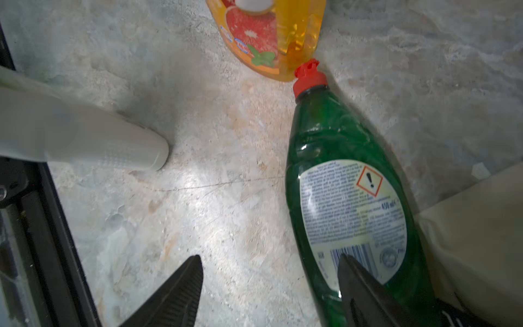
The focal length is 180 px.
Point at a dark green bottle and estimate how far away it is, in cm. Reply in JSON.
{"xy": [339, 147], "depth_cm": 13.9}
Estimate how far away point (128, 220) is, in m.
0.197
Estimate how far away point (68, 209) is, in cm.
20.5
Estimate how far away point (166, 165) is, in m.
0.198
